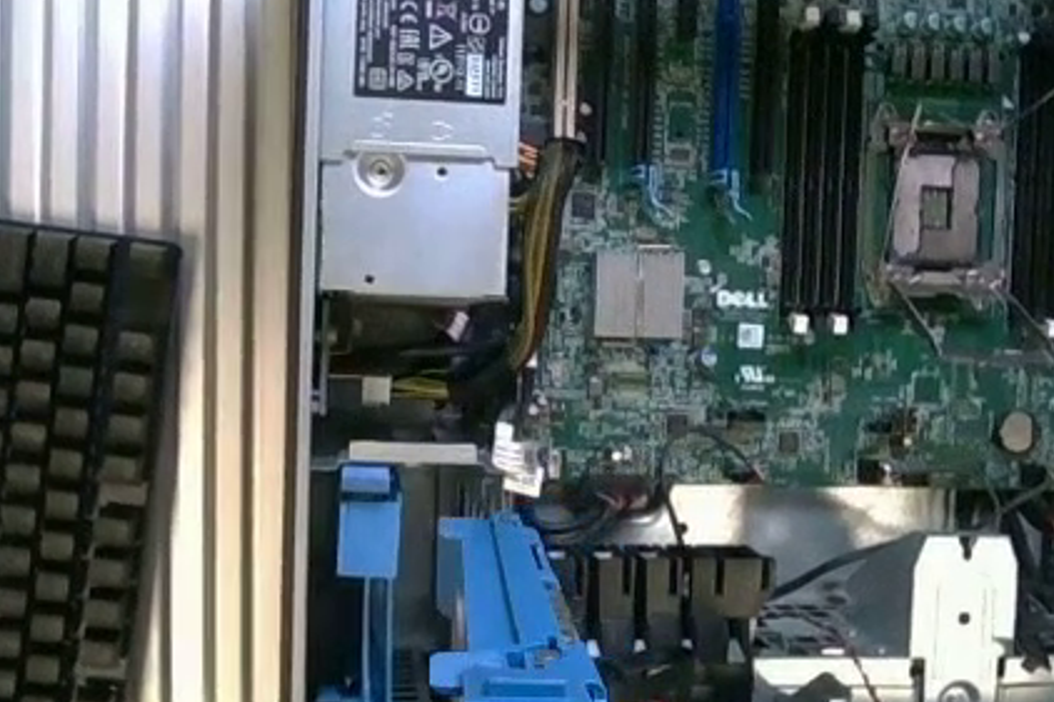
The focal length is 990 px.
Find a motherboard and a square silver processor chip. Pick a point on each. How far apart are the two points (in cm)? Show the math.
Motherboard: at (830, 241), depth ≈ 49.4 cm
Square silver processor chip: at (635, 283), depth ≈ 47.8 cm
Gap in the image plane ≈ 10.4 cm
Depth gap = 49.4 - 47.8 = 1.6 cm
Total distance = √(gap in the image plane² + depth gap²) = √(10.4² + 1.6²) = 10.5 cm
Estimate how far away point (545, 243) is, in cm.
39.9
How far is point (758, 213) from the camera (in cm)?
49.1
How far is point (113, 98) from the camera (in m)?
0.480
